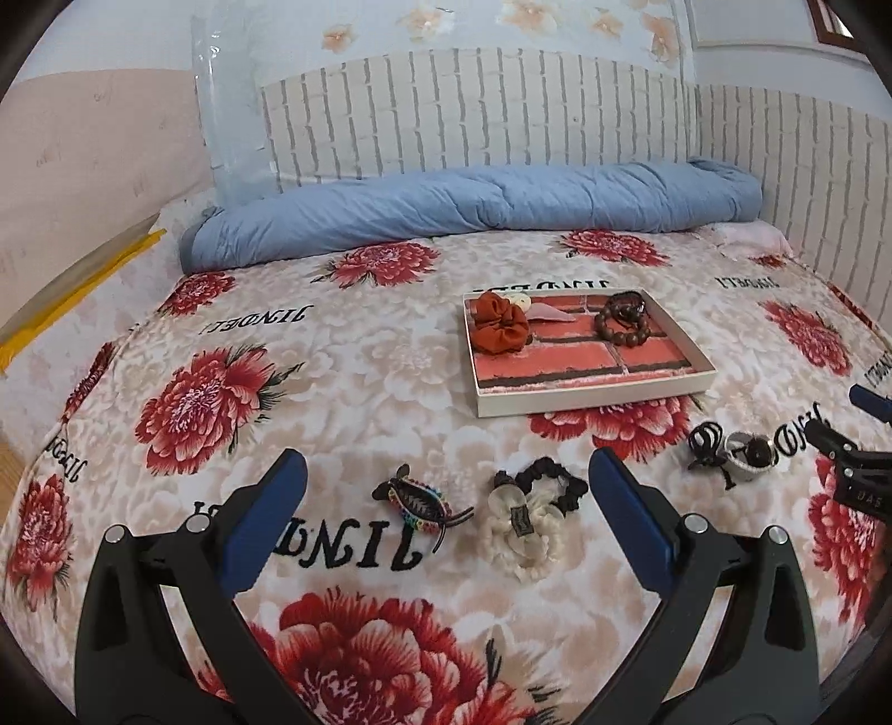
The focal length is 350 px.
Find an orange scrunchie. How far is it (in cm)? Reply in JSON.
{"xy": [503, 328], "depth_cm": 46.7}
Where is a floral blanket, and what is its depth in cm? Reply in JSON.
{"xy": [339, 358], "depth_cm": 48.6}
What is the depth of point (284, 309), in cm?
63.9
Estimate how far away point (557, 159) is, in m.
1.157
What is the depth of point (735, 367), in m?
0.391
